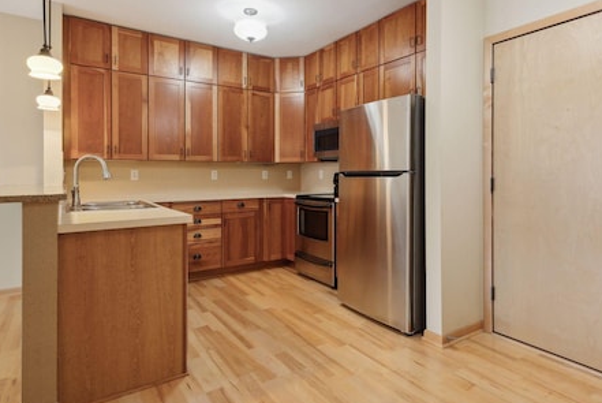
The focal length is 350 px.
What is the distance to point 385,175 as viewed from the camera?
259cm

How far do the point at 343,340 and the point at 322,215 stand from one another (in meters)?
1.44

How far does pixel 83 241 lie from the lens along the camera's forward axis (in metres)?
1.75

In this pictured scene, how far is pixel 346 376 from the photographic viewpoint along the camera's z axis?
2.08 metres

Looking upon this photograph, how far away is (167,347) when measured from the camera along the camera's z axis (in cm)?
204

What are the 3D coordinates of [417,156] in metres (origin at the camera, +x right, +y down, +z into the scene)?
(0.83, -0.33, 2.45)

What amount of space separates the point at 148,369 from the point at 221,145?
2.67 meters

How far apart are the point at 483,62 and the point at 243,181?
320cm

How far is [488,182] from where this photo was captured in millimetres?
2460

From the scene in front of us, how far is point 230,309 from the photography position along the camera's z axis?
308 centimetres

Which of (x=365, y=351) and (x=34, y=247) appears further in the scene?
(x=365, y=351)

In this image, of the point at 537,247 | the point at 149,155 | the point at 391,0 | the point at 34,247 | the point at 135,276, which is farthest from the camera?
the point at 149,155

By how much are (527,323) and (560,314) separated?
222mm

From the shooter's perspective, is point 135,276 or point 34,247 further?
point 135,276

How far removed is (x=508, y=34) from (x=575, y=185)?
1074mm

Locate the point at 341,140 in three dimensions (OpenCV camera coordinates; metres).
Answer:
(0.36, -0.55, 3.02)

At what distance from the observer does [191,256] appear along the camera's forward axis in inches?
150

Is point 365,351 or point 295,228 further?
point 295,228

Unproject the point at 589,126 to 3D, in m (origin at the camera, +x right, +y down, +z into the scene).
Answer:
(1.66, -0.44, 1.92)

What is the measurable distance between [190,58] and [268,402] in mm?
3471

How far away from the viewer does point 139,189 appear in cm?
405

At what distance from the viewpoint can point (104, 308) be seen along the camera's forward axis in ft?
6.03

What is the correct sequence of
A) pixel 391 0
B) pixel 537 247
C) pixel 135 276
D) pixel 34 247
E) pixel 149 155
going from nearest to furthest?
pixel 34 247, pixel 135 276, pixel 537 247, pixel 391 0, pixel 149 155
